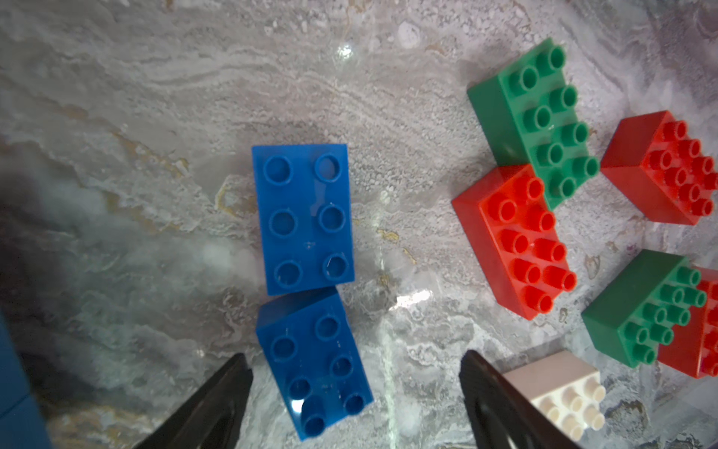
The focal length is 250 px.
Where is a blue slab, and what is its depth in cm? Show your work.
Pixel: (300, 173)
Endpoints: (298, 145), (313, 288)
Span in the image = √((313 - 298)² + (288 - 145)²) = 144 px
Physical span ≈ 4.7 cm
Distance = focal length × physical span / span in the image = 250 × 4.7 / 144 = 8.2 cm
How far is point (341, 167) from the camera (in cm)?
8.5
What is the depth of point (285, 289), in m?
0.088
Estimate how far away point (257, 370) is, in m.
0.108
